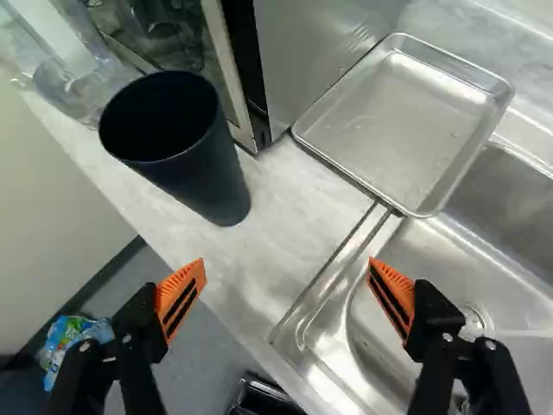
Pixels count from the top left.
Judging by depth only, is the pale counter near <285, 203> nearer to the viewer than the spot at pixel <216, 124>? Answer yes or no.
no
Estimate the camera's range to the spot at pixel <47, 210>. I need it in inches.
Looking through the camera, the spot at pixel <47, 210> is about 27.7 inches away.
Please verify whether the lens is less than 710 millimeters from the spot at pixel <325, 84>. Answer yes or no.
yes
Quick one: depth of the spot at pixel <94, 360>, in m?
The range from the camera to the spot at pixel <94, 360> is 0.096 meters.
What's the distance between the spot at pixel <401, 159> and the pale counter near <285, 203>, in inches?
A straight line from the spot at pixel <401, 159> to the pale counter near <285, 203> would be 7.4 inches long.
